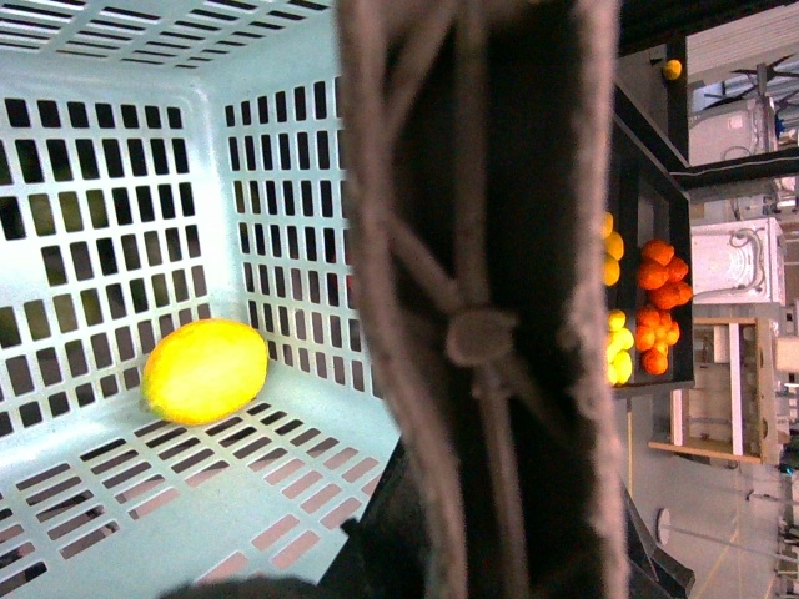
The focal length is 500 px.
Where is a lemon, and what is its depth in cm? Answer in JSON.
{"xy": [206, 370], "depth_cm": 29.9}
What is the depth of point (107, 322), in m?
0.287
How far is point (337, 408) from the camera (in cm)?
31.5
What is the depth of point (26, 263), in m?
0.250
